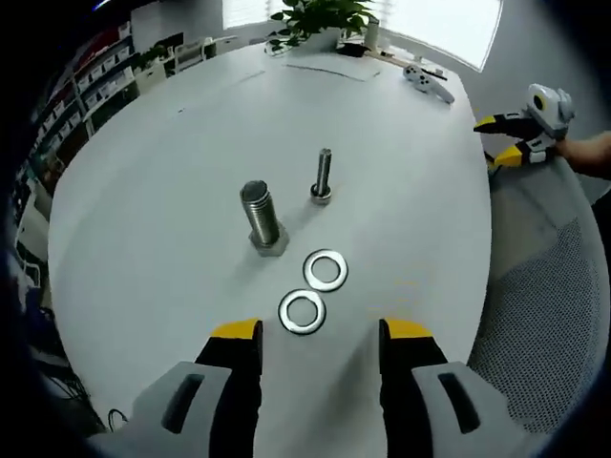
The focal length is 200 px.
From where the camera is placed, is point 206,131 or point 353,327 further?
point 206,131

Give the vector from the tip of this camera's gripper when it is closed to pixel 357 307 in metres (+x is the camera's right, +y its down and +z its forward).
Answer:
(0.034, 0.009, 0.024)

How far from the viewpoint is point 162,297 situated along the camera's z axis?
13.8cm

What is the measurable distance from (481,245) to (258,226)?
0.241 m

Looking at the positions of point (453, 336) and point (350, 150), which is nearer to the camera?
point (453, 336)

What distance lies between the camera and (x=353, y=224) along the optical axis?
185 millimetres

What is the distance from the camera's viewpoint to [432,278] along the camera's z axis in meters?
0.162

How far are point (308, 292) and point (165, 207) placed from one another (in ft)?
0.612

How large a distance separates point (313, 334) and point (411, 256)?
4.37 inches

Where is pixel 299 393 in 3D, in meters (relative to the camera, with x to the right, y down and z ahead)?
(-0.013, 0.120, 0.114)

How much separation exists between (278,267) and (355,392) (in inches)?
4.73

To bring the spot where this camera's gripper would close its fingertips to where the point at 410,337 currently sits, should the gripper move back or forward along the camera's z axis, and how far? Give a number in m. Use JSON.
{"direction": "back", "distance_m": 0.038}

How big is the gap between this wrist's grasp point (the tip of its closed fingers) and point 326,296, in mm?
30

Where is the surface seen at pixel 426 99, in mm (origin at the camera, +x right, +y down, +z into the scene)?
(279, -338, 379)

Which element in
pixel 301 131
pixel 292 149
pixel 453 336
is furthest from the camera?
pixel 301 131

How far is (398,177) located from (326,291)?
0.156 metres

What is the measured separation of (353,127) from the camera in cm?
26.5

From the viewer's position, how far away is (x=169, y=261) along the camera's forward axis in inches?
6.11

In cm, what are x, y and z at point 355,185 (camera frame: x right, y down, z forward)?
(4.1, -4.9, 20.8)

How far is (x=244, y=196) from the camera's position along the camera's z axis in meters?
0.111

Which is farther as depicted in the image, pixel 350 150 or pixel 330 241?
pixel 350 150

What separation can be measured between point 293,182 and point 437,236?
161 millimetres

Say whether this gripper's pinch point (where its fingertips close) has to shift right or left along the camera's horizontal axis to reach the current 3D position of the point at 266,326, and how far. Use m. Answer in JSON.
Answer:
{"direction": "left", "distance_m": 0.036}

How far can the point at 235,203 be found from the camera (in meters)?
0.189

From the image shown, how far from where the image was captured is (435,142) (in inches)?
10.67

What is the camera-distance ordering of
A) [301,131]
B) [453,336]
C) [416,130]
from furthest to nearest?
[416,130] → [301,131] → [453,336]

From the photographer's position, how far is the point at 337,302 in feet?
0.493
